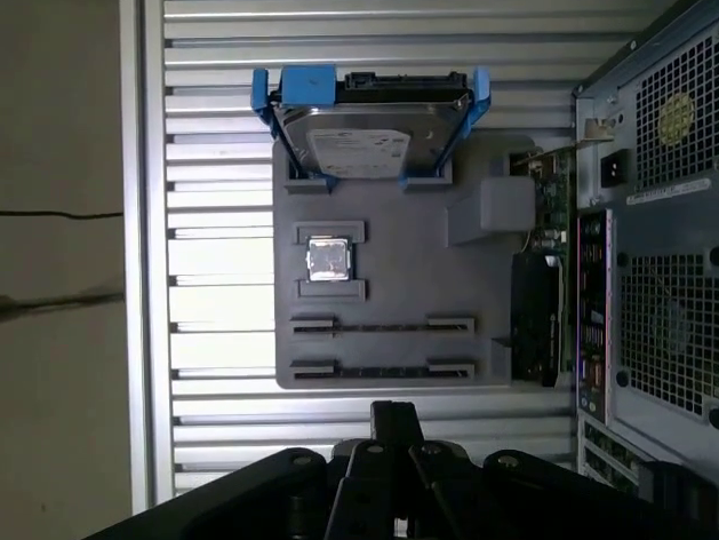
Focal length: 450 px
**Question:** Is the tray near <418, 284> out past 60cm from the camera? Return a boolean.
**Answer:** False

**Question:** What's the camera depth reading for the computer case near <670, 225>, in cm?
**Answer:** 25.8

**Question:** Now find how far the point at <425, 130> is from the tray near <418, 284>. Use cm.
**Answer:** 14.5

